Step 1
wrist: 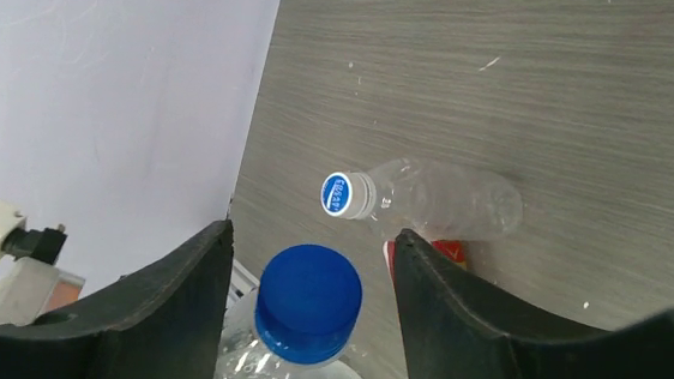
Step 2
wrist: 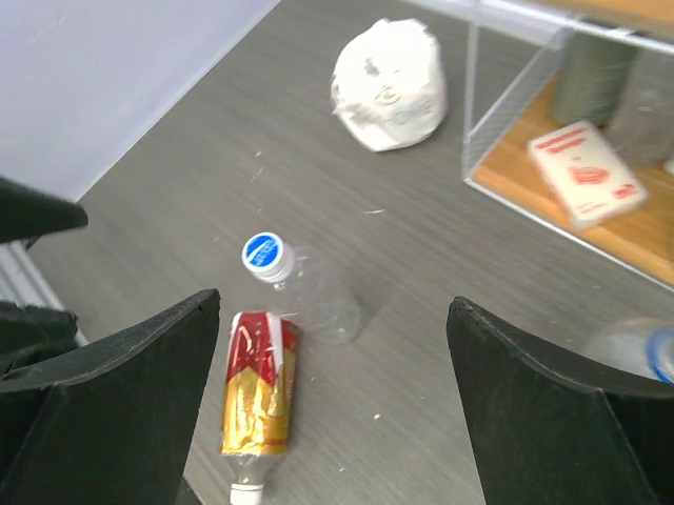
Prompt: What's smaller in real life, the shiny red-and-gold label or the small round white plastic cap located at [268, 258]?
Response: The small round white plastic cap.

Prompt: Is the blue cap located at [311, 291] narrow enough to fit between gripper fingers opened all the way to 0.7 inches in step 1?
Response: Nope.

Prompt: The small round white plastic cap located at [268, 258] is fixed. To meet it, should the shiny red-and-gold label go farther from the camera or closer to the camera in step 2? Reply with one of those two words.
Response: Closer.

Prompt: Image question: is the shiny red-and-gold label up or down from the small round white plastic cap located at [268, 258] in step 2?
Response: Down.

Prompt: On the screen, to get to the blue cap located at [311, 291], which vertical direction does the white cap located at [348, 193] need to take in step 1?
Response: Down.

